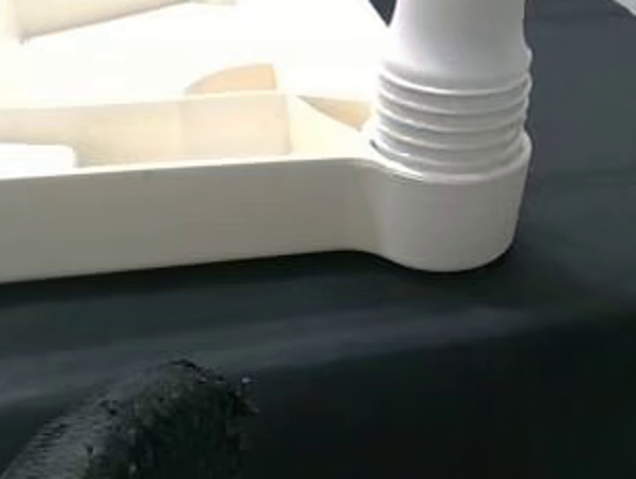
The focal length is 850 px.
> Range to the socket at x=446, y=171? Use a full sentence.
Looking through the camera, the socket at x=446, y=171 is about 248 mm away.
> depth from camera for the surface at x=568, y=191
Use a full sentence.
From where the picture was taken, the surface at x=568, y=191 is about 309 mm away.
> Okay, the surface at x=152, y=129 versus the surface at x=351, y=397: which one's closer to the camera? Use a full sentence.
Looking at the surface at x=152, y=129 and the surface at x=351, y=397, what sits nearer the lens is the surface at x=351, y=397.
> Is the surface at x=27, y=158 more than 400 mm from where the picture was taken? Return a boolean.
False
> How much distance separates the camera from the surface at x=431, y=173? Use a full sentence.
The scene depth at the surface at x=431, y=173 is 250 mm.
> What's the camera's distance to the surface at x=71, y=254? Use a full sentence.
As far as I can tell, the surface at x=71, y=254 is 253 mm from the camera.
